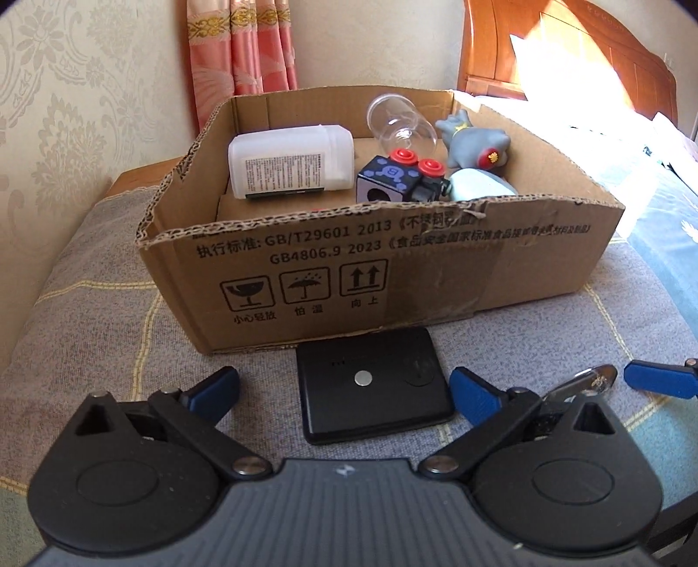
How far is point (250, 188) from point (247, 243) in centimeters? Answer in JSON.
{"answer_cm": 10.9}
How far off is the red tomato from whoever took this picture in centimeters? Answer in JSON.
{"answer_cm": null}
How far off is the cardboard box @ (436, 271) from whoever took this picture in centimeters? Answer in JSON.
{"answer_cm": 14.0}
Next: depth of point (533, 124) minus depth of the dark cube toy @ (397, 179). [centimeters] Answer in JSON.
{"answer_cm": 61.9}
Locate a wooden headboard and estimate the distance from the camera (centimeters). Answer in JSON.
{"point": [567, 57], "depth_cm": 86.0}
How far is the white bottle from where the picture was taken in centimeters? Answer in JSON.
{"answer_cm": 19.6}
